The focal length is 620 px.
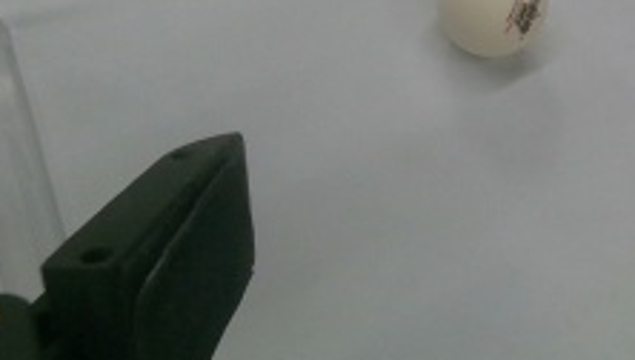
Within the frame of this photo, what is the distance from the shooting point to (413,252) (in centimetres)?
19.5

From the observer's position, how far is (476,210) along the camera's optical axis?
0.200m

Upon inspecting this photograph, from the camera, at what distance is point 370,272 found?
0.193 meters

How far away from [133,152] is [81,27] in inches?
2.24

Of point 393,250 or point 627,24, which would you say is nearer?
point 393,250

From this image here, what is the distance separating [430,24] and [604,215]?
9.7cm

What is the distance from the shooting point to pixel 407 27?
0.234m

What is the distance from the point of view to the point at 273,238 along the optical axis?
0.199 metres

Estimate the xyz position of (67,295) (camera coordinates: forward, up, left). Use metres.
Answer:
(0.073, -0.012, 0.026)

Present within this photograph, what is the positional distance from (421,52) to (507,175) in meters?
0.058

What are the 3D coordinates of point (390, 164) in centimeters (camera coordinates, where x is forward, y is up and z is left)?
(20.9, 0.5, -2.5)

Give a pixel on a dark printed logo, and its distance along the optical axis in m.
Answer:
(527,7), 0.197 m

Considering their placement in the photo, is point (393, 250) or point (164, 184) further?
point (393, 250)

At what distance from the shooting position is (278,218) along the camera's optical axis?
201mm

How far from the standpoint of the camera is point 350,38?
0.232 meters

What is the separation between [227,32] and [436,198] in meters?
0.099

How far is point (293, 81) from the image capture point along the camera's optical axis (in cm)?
22.4

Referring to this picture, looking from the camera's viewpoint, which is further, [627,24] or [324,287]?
[627,24]
